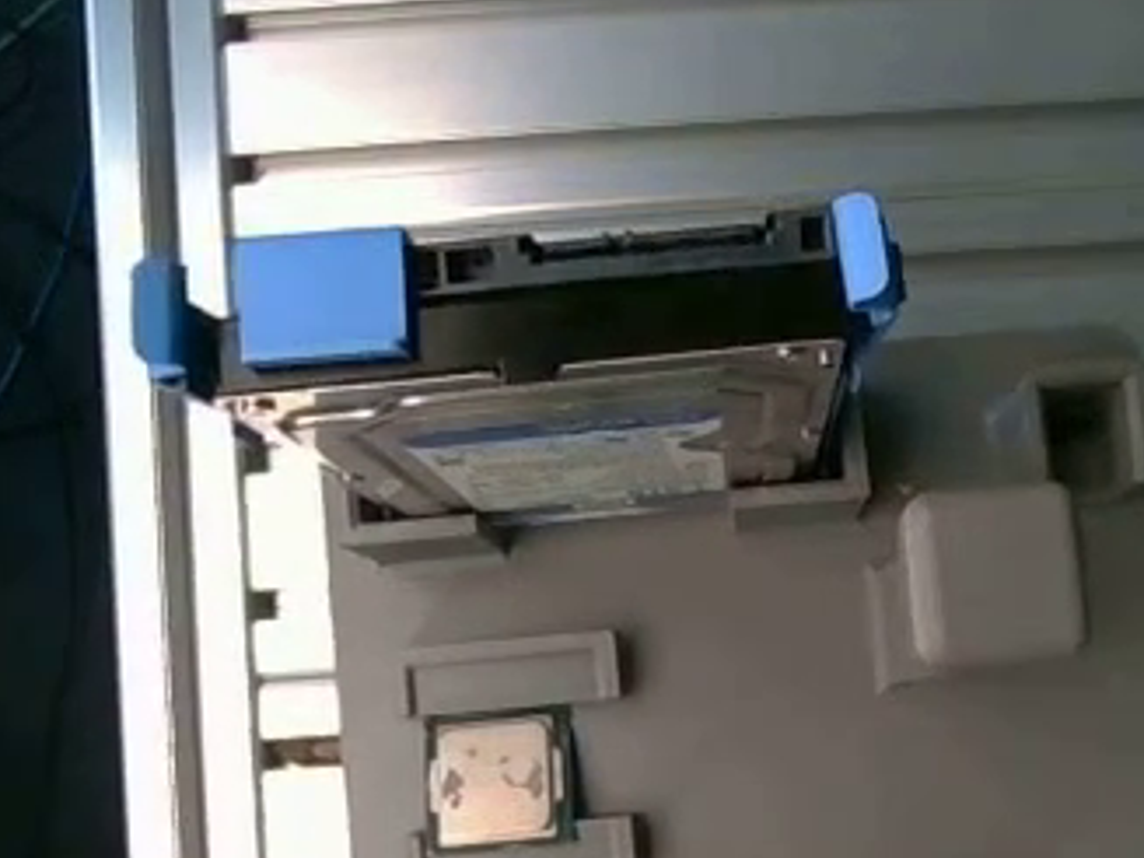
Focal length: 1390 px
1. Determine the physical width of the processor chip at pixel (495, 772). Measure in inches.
1.4
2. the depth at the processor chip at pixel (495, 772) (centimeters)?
35.3
